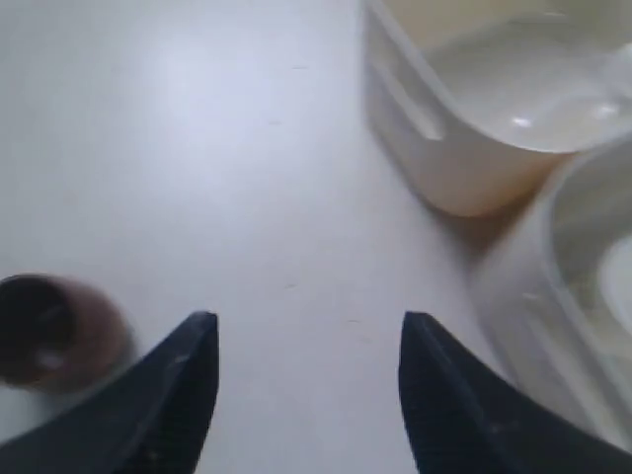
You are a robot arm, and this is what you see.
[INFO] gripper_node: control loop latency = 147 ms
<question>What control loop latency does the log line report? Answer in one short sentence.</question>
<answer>The log line reports a control loop latency of 147 ms.</answer>
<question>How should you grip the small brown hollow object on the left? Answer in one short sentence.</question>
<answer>Close your fingers gently around its outer sides so it isn't crushed or knocked away.</answer>
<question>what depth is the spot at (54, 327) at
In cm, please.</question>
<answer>34 centimeters</answer>
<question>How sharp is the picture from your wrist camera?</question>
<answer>Blurry and low in detail.</answer>
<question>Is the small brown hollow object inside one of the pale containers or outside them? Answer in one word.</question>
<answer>Outside</answer>
